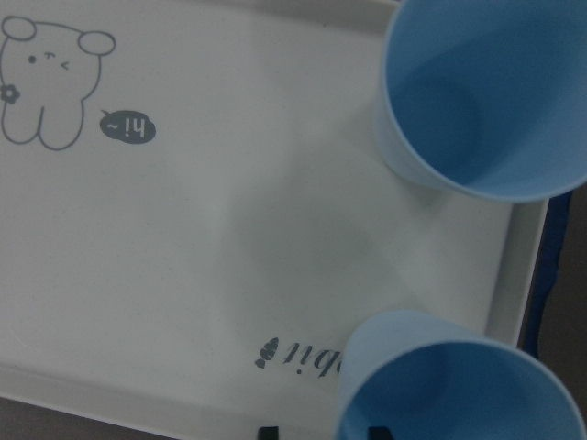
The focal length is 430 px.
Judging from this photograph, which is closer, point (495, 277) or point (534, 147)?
point (534, 147)

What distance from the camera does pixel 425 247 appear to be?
0.682ft

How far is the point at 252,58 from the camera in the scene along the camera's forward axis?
8.24 inches

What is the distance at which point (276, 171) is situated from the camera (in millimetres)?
210

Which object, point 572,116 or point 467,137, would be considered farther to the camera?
point 467,137

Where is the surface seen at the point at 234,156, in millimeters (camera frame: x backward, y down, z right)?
(-210, -33, -29)

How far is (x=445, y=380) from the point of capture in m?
0.203

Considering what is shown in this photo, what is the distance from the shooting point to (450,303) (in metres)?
0.208

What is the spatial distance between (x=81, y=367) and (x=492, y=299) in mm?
207

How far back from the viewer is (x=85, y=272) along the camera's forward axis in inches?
8.43

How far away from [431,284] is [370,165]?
0.065 meters

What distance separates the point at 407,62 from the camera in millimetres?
186

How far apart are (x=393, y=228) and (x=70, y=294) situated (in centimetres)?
16.5

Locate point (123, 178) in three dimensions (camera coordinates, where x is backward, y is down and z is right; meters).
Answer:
(-0.213, -0.022, -0.085)

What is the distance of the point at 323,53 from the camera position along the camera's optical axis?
0.208 m

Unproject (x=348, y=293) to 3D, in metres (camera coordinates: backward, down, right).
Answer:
(-0.210, 0.035, 0.027)

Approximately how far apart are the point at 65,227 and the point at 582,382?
10.54 inches

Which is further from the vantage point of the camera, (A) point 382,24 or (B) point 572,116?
(A) point 382,24

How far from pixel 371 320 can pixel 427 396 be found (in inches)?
1.82

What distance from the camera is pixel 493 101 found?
0.621 ft

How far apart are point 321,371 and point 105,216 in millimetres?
132
